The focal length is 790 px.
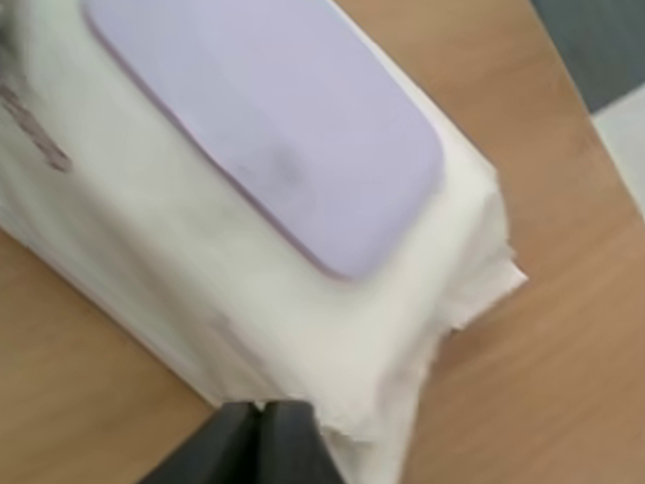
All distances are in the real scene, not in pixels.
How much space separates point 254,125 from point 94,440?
11.5cm

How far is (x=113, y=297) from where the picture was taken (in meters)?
0.253

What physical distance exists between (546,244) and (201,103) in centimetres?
20.6

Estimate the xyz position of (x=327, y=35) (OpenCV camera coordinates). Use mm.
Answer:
(2, -64, 244)

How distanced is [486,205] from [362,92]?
0.192 ft

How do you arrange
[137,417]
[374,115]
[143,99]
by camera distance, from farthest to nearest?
[137,417] > [374,115] > [143,99]

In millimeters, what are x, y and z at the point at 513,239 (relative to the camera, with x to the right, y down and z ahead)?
(87, -1, 356)

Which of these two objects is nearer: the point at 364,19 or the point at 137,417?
the point at 137,417

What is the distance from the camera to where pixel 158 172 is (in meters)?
0.215

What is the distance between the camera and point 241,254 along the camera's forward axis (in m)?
0.220

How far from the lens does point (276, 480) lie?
8.9cm

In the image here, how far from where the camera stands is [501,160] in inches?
14.45

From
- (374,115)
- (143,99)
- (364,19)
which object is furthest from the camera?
(364,19)

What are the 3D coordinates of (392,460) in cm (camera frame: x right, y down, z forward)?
(2.1, 6.4, 23.3)

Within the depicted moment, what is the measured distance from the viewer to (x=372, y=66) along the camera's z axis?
0.820ft

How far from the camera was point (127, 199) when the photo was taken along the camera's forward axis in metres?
0.216

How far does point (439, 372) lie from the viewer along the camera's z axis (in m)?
0.319

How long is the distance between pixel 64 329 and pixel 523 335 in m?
0.189

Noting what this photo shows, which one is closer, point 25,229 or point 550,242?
point 25,229

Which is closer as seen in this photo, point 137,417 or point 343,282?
point 343,282

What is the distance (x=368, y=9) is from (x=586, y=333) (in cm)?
17.9

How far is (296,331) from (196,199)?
46mm

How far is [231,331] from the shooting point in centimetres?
22.2
